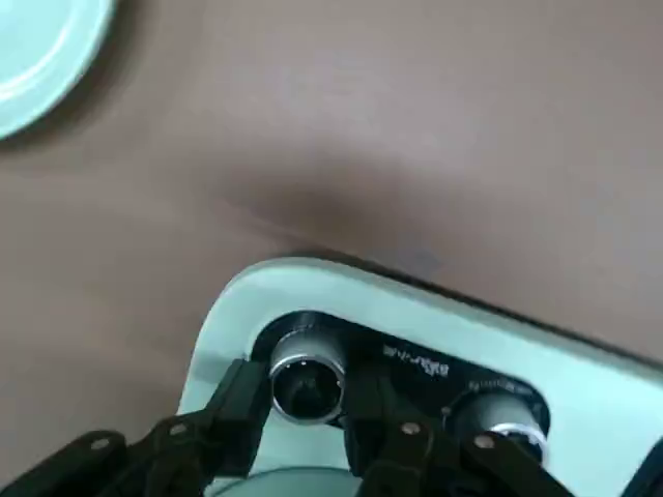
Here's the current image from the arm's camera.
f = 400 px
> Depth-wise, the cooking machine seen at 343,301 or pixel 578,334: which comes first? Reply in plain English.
Of the cooking machine seen at 343,301 and pixel 578,334, nearest the camera position is the cooking machine seen at 343,301.
